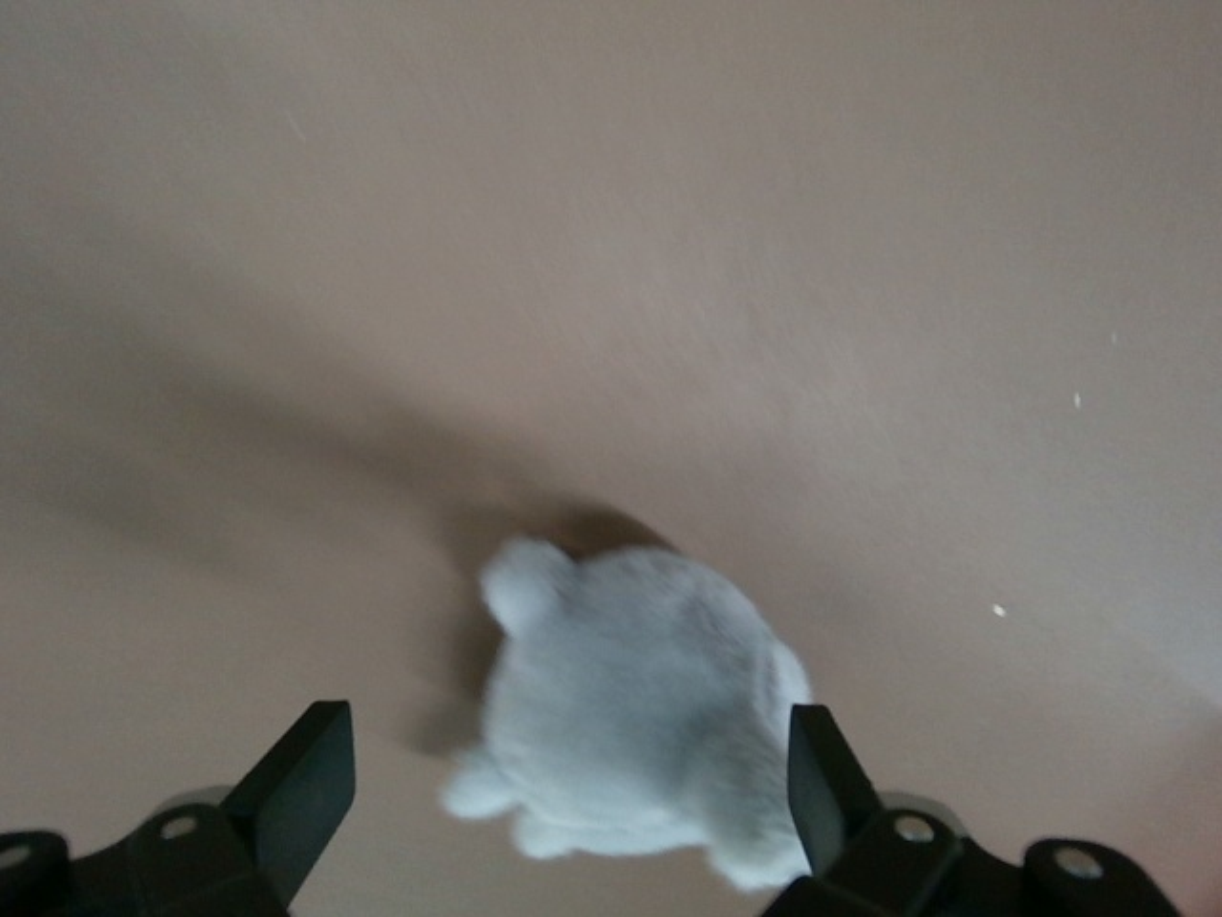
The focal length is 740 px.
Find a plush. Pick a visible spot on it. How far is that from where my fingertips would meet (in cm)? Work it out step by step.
Where the fingertips would meet: pixel (570, 746), depth ≈ 16.4 cm
Plush: pixel (642, 719), depth ≈ 19.3 cm
Forward = object depth − fingertip depth = 19.3 − 16.4 = 2.9 cm
Right of the fingertips ≈ 1.7 cm
Down from the fingertips ≈ 0.4 cm
Distance = √(forward² + right² + down²) = √(2.9² + 1.7² + 0.4²) = 3.4 cm
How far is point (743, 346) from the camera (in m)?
0.226
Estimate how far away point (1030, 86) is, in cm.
22.1
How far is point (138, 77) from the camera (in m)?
0.173
